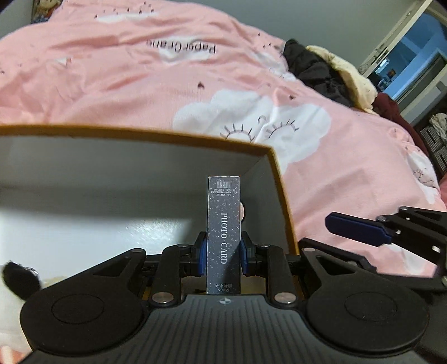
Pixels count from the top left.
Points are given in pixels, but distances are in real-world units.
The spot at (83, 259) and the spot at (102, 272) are 13.3 cm apart.
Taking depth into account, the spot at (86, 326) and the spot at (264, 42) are 82.8 cm apart.
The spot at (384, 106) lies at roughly 64.5 cm from the camera.
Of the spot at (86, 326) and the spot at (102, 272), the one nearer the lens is the spot at (86, 326).
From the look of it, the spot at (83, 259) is 16.3 cm from the camera.
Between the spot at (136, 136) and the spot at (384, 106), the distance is 95.2 cm.
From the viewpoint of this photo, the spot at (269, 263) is 8.6 cm away.
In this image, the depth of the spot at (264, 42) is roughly 61.7 cm.
